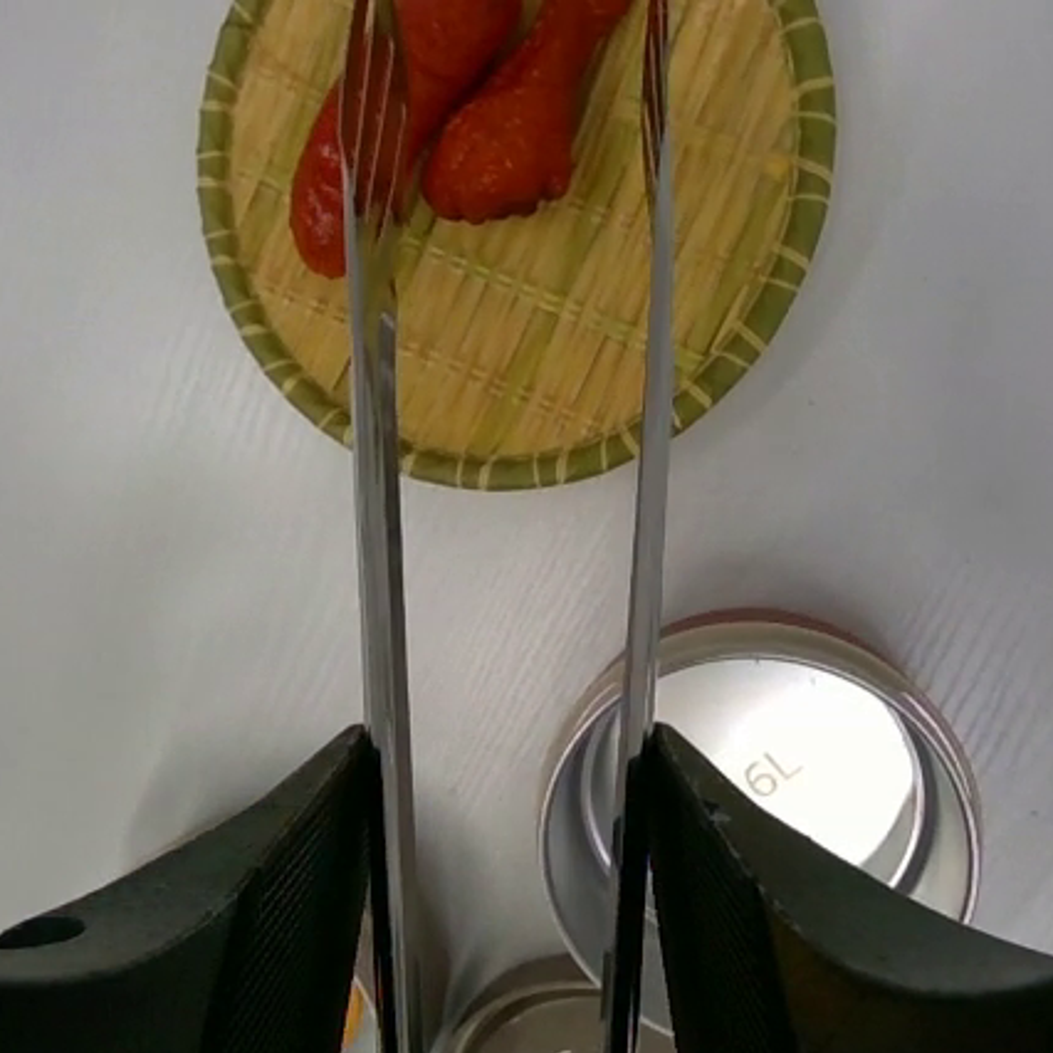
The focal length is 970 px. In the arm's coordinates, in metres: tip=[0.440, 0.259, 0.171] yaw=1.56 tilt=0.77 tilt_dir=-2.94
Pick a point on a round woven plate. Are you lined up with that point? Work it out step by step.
Round woven plate: at (522, 310)
Where the gripper would land if it went straight down: (613, 607)
Error right in the image ≈ -0.026 m
Error up in the image ≈ 0.087 m
Image right, in the arm's axes = (cos(yaw), sin(yaw)) = (cos(1.56), sin(1.56)) = (0.011, 1.000)
Image up, in the arm's axes = (-sin(yaw), cos(yaw)) = (-1.000, 0.011)
Move = error right × image right + error up × image up = -0.026 × (0.011, 1.000) + 0.087 × (-1.000, 0.011) = (-0.087, -0.025) m
New position = tip + move = (0.440, 0.259) + (-0.087, -0.025) = (0.353, 0.234) m
Distance to move = √((-0.087)² + (-0.025)²) = 0.091 m
Lined up (within 0.02 m)? 0.091 ≥ 0.02, so no
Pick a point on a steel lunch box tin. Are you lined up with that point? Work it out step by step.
Steel lunch box tin: at (797, 710)
Where the gripper would land if it went straight down: (613, 607)
Error right in the image ≈ 0.055 m
Error up in the image ≈ -0.027 m
Image right, in the arm's axes = (cos(yaw), sin(yaw)) = (cos(1.56), sin(1.56)) = (0.011, 1.000)
Image up, in the arm's axes = (-sin(yaw), cos(yaw)) = (-1.000, 0.011)
Move = error right × image right + error up × image up = 0.055 × (0.011, 1.000) + (-0.027) × (-1.000, 0.011) = (0.028, 0.055) m
New position = tip + move = (0.440, 0.259) + (0.028, 0.055) = (0.468, 0.314) m
Distance to move = √(0.028² + 0.055²) = 0.062 m
Lined up (within 0.02 m)? 0.062 ≥ 0.02, so no
